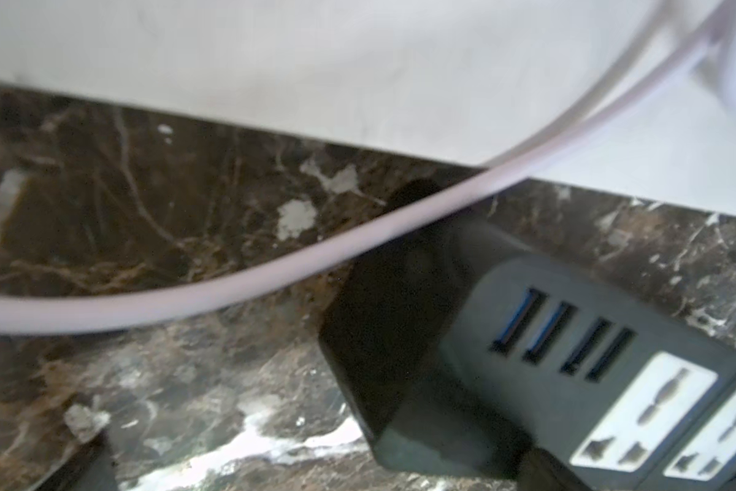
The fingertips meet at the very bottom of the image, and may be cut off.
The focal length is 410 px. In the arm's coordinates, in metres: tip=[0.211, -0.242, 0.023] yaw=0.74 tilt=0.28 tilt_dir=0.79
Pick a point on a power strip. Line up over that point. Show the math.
Power strip: pixel (488, 353)
Spot straight below the gripper: (291, 412)
Gap right in the picture ~ 0.029 m
Gap up in the picture ~ 0.037 m
Picture right, in the arm's axes = (cos(yaw), sin(yaw)) = (cos(0.74), sin(0.74)) = (0.738, 0.674)
Picture up, in the arm's axes = (-sin(yaw), cos(yaw)) = (-0.674, 0.738)
Move = gap right * picture right + gap up * picture up = 0.029 * (0.738, 0.674) + 0.037 * (-0.674, 0.738) = (-0.004, 0.047) m
New position = tip + move = (0.211, -0.242) + (-0.004, 0.047) = (0.207, -0.195) m
Distance to move = sqrt((-0.004)**2 + 0.047**2) = 0.047 m
Lined up already (within 0.02 m)? 0.047 >= 0.02, so no
